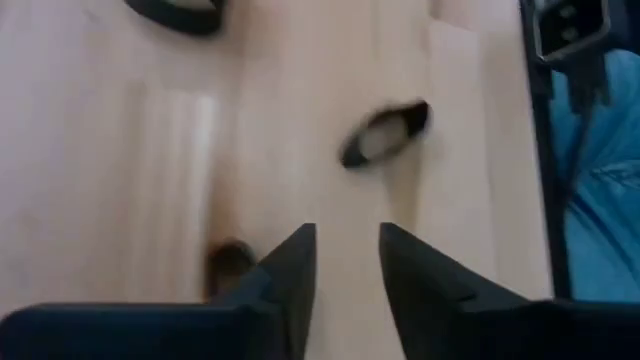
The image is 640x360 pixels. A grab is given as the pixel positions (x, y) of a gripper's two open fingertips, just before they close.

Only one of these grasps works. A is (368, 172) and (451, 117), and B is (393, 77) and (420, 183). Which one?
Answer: B

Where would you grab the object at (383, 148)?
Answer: [[365, 98], [396, 175]]

